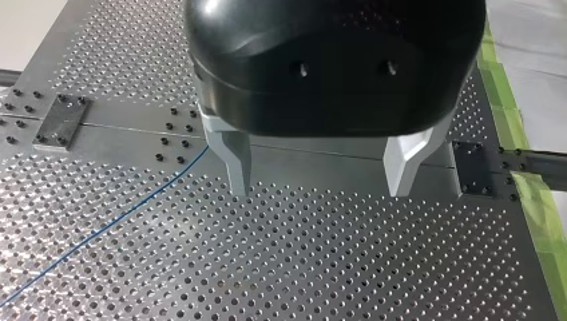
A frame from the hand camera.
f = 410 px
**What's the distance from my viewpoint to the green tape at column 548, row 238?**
approximately 22.8 inches

